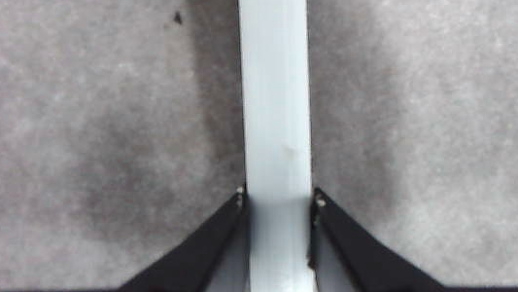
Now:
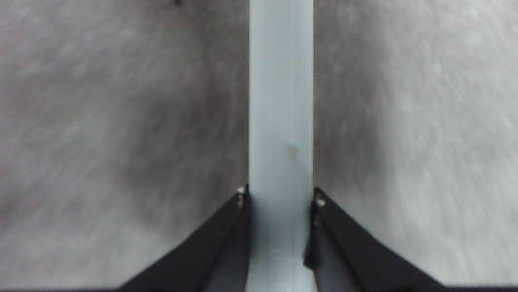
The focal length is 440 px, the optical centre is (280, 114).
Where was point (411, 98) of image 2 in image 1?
[468, 85]
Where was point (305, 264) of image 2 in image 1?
moved
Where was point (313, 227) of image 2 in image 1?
on the gripper
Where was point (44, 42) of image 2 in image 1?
[24, 93]
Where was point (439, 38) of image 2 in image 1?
[493, 5]
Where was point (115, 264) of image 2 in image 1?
out of view
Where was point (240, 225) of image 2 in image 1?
on the gripper
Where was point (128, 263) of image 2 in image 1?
out of view
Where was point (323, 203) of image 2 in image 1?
on the gripper
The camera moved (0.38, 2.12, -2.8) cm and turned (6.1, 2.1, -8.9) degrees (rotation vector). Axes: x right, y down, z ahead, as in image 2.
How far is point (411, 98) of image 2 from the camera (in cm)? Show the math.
In image 1: (468, 85)
Lens distortion: small
Without the rotation = (468, 85) rotated by (-6.1, -2.1, 8.9) degrees = (448, 160)
Parallax in y = 160 - 98 = 62 px
Pixels from centre = 160 - 114 = 46 px
Depth = (focal length * move down - pixels from centre * move ahead) / parallax = (440 * 2.12 - 46 * (-2.8)) / 62 = (932.8 - (-128.8)) / 62 = 1061.6 / 62 = 17.1 cm
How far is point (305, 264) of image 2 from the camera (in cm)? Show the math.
In image 1: it moved, so can't triangulate
Depth: about 11.9 cm
